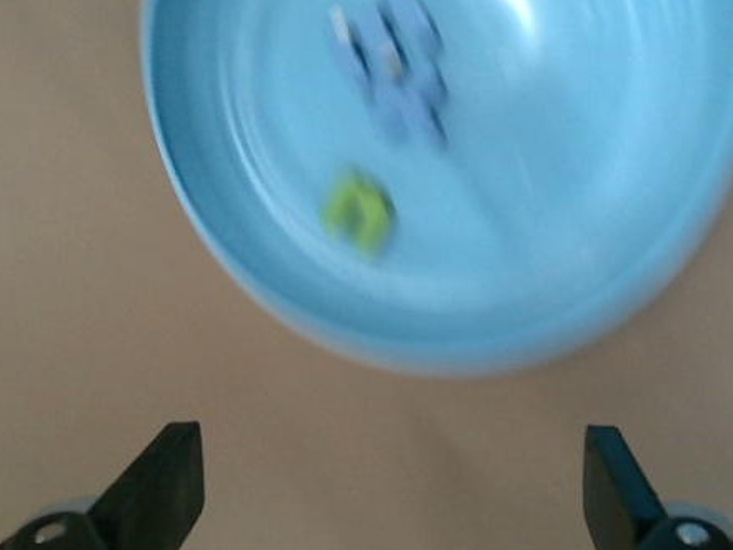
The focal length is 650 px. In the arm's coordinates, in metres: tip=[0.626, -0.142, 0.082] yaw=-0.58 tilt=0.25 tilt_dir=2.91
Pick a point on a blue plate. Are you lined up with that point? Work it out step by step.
Blue plate: pixel (452, 39)
Where the gripper would land: (445, 366)
Offset right in the picture: about 0.001 m
Offset up in the picture: about 0.111 m
Picture right, in the arm's axes = (cos(yaw), sin(yaw)) = (cos(-0.58), sin(-0.58)) = (0.836, -0.548)
Picture up, in the arm's axes = (-sin(yaw), cos(yaw)) = (0.548, 0.836)
Move = offset right * picture right + offset up * picture up = 0.001 * (0.836, -0.548) + 0.111 * (0.548, 0.836) = (0.062, 0.092) m
Target = tip + move = (0.626, -0.142) + (0.062, 0.092) = (0.688, -0.050) m
Distance to move = sqrt(0.062^2 + 0.092^2) = 0.111 m
Lined up (within 0.02 m)? 0.111 >= 0.02, so no
